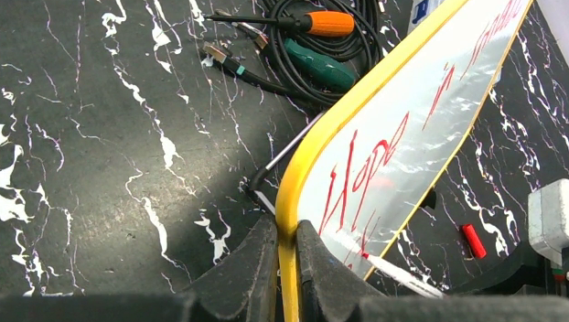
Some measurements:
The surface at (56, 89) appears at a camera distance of 32.2 cm.
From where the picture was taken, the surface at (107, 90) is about 34.0 cm away.
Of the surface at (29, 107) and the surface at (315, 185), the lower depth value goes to the surface at (315, 185).
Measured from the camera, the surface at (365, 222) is 24.3 cm away.
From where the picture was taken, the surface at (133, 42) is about 36.0 cm away.
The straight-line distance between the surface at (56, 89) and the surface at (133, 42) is 7.8 cm.
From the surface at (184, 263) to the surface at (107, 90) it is 16.1 cm.
